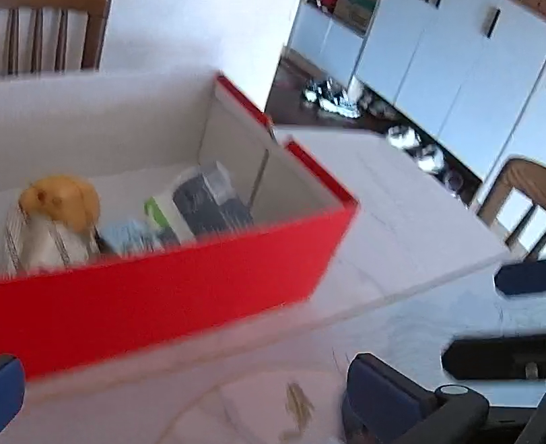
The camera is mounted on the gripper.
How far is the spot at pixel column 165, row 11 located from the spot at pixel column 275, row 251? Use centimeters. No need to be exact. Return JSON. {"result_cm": 99}
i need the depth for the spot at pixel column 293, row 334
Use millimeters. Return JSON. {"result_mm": 395}
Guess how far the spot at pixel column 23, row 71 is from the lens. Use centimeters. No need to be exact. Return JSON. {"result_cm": 100}
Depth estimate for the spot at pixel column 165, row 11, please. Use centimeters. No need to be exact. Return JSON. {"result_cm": 113}
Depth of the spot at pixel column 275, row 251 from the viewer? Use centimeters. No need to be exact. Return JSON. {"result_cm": 33}
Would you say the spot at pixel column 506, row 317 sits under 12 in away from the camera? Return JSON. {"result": false}
